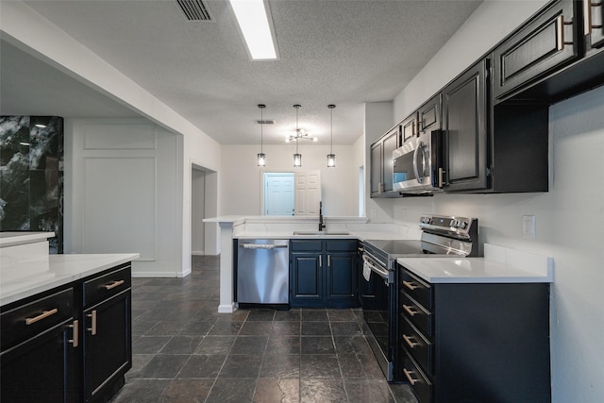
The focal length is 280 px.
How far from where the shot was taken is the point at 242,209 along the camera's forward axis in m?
6.93

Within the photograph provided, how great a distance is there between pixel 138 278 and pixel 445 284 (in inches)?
189

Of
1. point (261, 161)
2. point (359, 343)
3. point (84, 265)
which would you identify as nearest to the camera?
point (84, 265)

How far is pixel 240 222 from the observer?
3.61 metres

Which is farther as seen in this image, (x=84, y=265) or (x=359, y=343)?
(x=359, y=343)

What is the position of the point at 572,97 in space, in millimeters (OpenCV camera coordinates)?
(1294, -497, 1326)

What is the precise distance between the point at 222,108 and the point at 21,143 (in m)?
3.33

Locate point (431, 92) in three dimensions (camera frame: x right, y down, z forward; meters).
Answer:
(1.30, -1.10, 2.78)

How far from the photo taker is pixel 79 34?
240cm

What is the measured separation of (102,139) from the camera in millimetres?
4664

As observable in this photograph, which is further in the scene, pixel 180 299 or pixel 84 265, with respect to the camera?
pixel 180 299

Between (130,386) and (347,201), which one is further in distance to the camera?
(347,201)

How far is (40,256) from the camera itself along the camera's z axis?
1.72 m

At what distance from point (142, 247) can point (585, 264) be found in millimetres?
5302

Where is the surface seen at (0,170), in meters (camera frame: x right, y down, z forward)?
(-4.77, -0.49, 4.39)

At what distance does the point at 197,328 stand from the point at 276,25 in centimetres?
292

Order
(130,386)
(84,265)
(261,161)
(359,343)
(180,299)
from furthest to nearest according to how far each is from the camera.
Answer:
1. (261,161)
2. (180,299)
3. (359,343)
4. (130,386)
5. (84,265)

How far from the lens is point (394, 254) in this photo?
202 centimetres

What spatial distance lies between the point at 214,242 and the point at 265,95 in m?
4.11

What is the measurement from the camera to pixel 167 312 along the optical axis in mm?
3236

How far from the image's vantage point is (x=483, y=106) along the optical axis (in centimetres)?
149

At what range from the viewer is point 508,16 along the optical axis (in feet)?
5.72

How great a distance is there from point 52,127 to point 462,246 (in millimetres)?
6032
